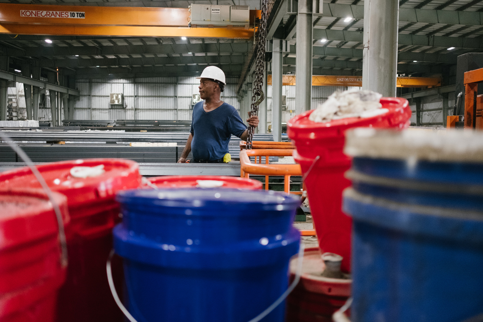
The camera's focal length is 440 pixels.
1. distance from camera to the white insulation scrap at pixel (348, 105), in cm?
approximately 94.9 cm
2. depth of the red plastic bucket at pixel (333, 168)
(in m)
approximately 0.925 m
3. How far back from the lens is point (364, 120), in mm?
approximately 895 mm
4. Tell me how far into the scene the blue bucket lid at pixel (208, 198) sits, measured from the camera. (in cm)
approximately 75.4 cm
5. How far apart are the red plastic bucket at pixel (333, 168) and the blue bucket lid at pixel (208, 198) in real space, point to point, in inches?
approximately 12.1 in
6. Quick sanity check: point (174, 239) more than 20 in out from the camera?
yep
